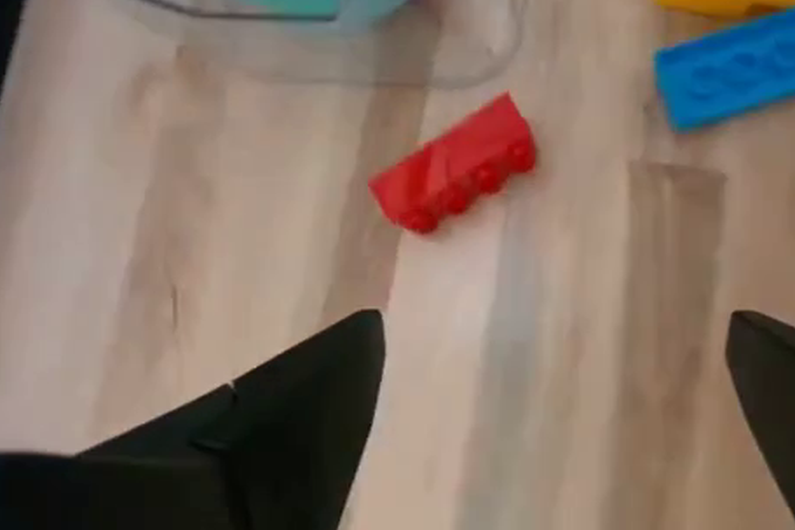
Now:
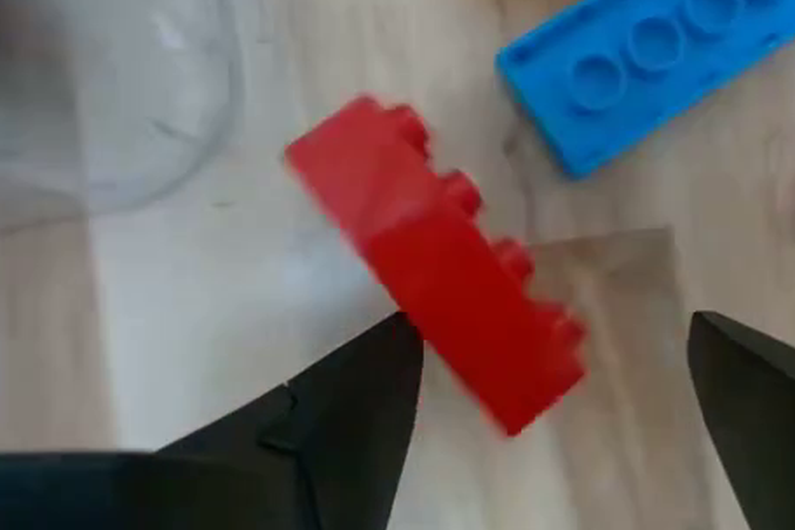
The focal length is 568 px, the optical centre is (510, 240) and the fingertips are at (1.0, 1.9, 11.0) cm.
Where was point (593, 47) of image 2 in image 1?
[709, 62]
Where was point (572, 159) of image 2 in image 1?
[677, 119]
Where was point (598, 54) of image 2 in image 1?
[710, 66]
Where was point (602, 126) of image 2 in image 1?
[700, 105]
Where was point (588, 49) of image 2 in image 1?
[705, 62]
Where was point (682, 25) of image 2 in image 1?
[763, 60]
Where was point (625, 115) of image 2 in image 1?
[714, 102]
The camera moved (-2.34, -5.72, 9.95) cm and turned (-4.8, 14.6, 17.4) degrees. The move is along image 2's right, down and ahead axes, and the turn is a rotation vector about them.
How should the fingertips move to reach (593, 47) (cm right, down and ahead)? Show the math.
Match in image 1: (709, 62)
Lens distortion: small
Without the rotation = (709, 62) rotated by (4.8, -14.6, -17.4) degrees = (495, -12)
Parallax in x = 495 - 593 = -98 px
Pixels from centre = 495 - 510 = -15 px
Depth = (focal length * move right - pixels from centre * move ahead) / parallax = (568 * (-2.34) - (-15) * 9.95) / (-98) = (-1329.12 - (-149.25)) / (-98) = -1179.87 / (-98) = 12.0 cm
Right of the camera = (x - centre x) * depth / focal length = (593 - 510) * 12.0 / 568 = 1.8 cm
Down from the camera = (y - centre y) * depth / focal length = (47 - 240) * 12.0 / 568 = -4.1 cm
From the fingertips = (right, down, depth) - fingertips = (1.8, -4.1, 12.0) - (1.0, 1.9, 11.0) = (0.8, -6.0, 1.0) cm
Between the fingers? no
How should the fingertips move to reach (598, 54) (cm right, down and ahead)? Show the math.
Match in image 1: (710, 66)
Lens distortion: small
Without the rotation = (710, 66) rotated by (4.8, -14.6, -17.4) degrees = (497, -9)
Parallax in x = 497 - 598 = -101 px
Pixels from centre = 497 - 510 = -13 px
Depth = (focal length * move right - pixels from centre * move ahead) / parallax = (568 * (-2.34) - (-13) * 9.95) / (-101) = (-1329.12 - (-129.35)) / (-101) = -1199.77 / (-101) = 11.9 cm
Right of the camera = (x - centre x) * depth / focal length = (598 - 510) * 11.9 / 568 = 1.8 cm
Down from the camera = (y - centre y) * depth / focal length = (54 - 240) * 11.9 / 568 = -3.9 cm
From the fingertips = (right, down, depth) - fingertips = (1.8, -3.9, 11.9) - (1.0, 1.9, 11.0) = (0.8, -5.8, 0.9) cm
Between the fingers? no
